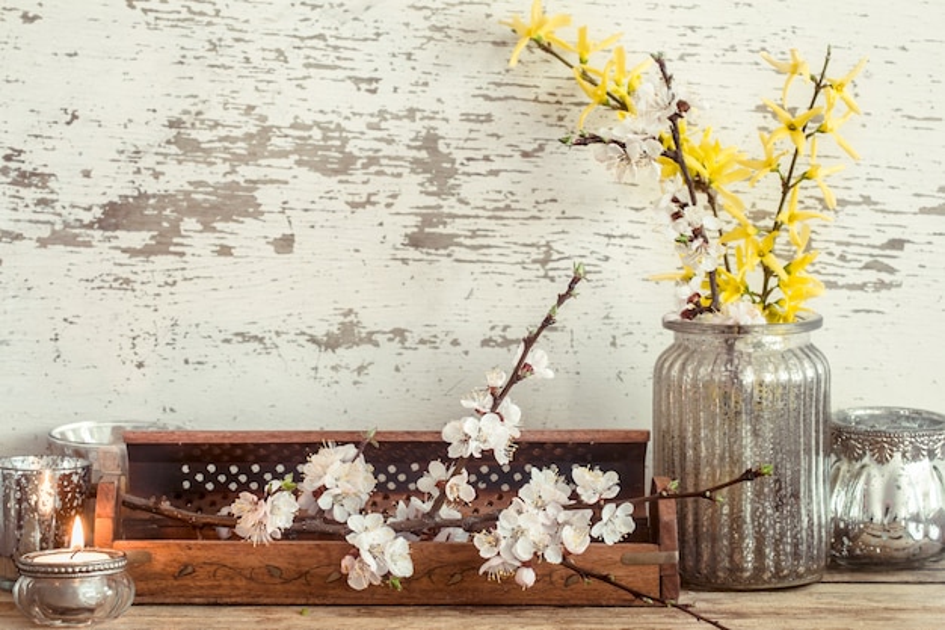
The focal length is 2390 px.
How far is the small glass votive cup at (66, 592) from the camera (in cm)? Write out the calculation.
Endpoints: (12, 588), (135, 587)
Real size ≈ 6.1 cm
Size in pixels = √((135 - 12)² + (588 - 587)²) = 123 px
Depth = focal length · real size / size in pixels = 2390 · 6.1 / 123 = 118.5 cm
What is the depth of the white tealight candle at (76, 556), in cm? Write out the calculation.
Endpoints: (33, 558), (109, 554)
Real size ≈ 3.9 cm
Size in pixels = √((109 - 33)² + (558 - 554)²) = 76 px
Depth = focal length · real size / size in pixels = 2390 · 3.9 / 76 = 122.6 cm
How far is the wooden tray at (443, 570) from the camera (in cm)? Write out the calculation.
Endpoints: (90, 515), (674, 515)
Real size ≈ 30.3 cm
Size in pixels = 674 - 90 = 584 px
Depth = focal length · real size / size in pixels = 2390 · 30.3 / 584 = 124.0 cm
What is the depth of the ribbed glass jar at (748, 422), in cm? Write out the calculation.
Endpoints: (741, 325), (739, 590)
Real size ≈ 14.2 cm
Size in pixels = √((741 - 739)² + (590 - 325)²) = 265 px
Depth = focal length · real size / size in pixels = 2390 · 14.2 / 265 = 128.1 cm
